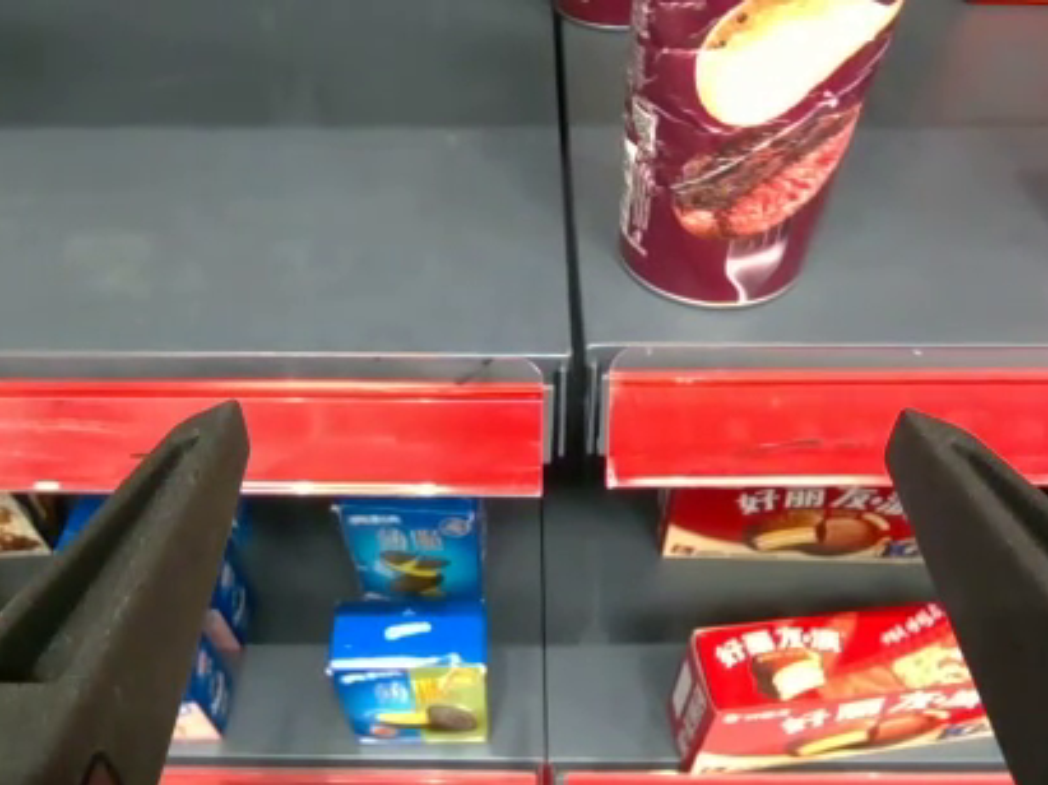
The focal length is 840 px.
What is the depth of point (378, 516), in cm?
53.3
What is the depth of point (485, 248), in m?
0.33
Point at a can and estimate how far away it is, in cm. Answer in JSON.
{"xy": [753, 67], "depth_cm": 22.9}
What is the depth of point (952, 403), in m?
0.27
